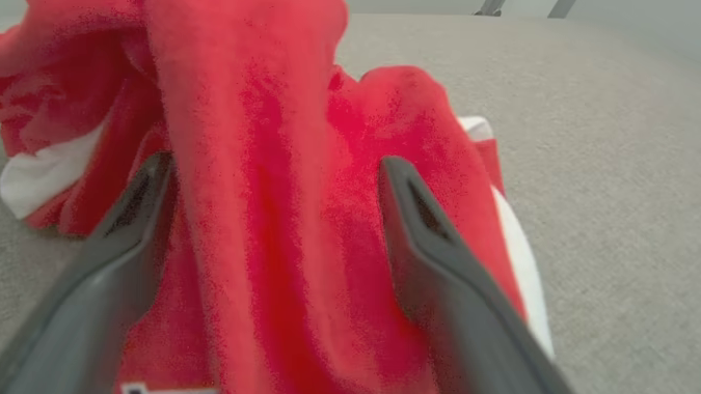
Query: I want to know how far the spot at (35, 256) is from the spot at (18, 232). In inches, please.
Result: About 0.5 in, straight-line.
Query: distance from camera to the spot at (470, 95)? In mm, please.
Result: It's roughly 351 mm from the lens.
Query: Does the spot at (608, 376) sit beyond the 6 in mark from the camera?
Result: yes
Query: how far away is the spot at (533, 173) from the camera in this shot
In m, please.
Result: Roughly 0.300 m.
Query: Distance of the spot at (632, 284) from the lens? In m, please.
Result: Close to 0.257 m.
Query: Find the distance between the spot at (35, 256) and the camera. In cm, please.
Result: 15.9 cm.
